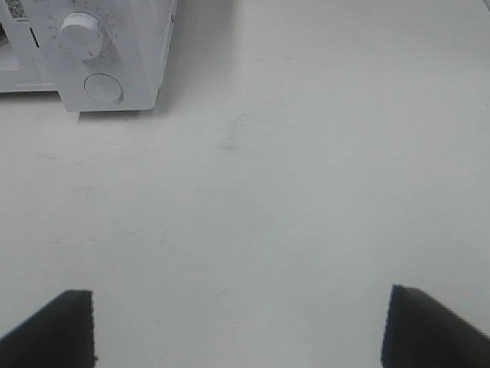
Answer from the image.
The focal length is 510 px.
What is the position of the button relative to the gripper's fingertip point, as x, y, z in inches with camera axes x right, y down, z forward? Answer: (-5.3, -5.2, 15.0)
